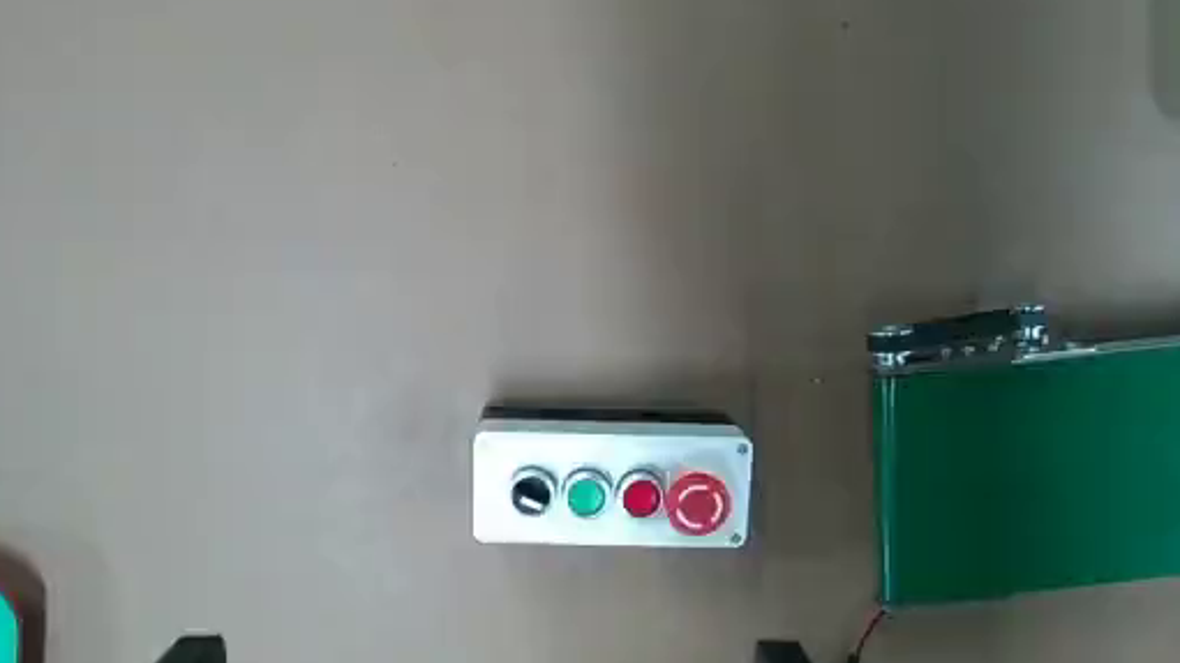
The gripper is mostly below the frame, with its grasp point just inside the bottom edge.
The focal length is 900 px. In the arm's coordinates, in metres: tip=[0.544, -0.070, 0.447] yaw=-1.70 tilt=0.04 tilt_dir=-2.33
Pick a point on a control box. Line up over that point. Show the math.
Control box: pixel (610, 483)
Spot straight below the gripper: (519, 337)
Error right in the picture: about 0.055 m
Error up in the picture: about -0.082 m
Picture right, in the arm's axes = (cos(yaw), sin(yaw)) = (cos(-1.70), sin(-1.70)) = (-0.129, -0.992)
Picture up, in the arm's axes = (-sin(yaw), cos(yaw)) = (0.992, -0.129)
Move = error right * picture right + error up * picture up = 0.055 * (-0.129, -0.992) + (-0.082) * (0.992, -0.129) = (-0.088, -0.044) m
Goal = tip + move = (0.544, -0.070) + (-0.088, -0.044) = (0.456, -0.114) m
Length of the move = sqrt((-0.088)^2 + (-0.044)^2) = 0.098 m
Lined up to begin with (within 0.02 m)? 0.098 >= 0.02, so no
